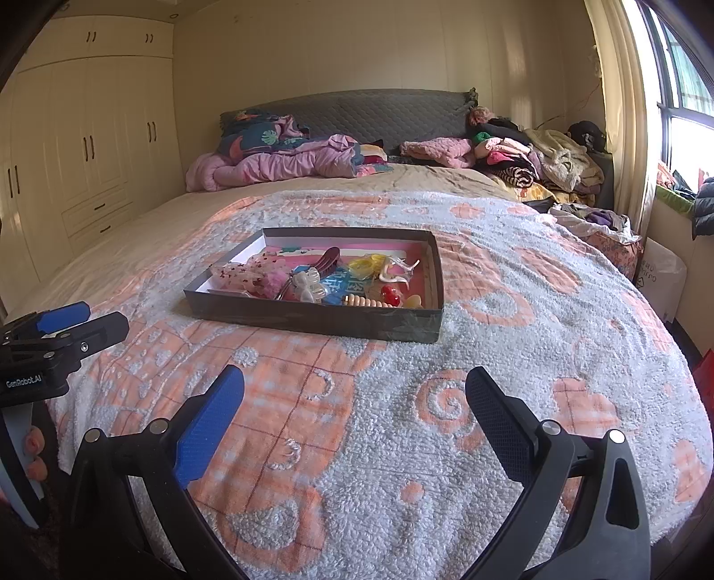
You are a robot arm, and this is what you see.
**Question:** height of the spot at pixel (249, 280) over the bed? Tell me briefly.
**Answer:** It's 0.037 meters up.

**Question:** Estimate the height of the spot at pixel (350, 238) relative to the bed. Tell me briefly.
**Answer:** It's 0.017 meters up.

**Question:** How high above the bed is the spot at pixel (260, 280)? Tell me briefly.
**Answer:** It's 0.032 meters up.

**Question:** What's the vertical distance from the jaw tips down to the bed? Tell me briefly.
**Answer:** The drop is 0.085 meters.

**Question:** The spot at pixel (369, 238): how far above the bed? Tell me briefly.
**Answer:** Its height is 0.018 meters.

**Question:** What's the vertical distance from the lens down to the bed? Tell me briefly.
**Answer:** It's 0.185 meters up.

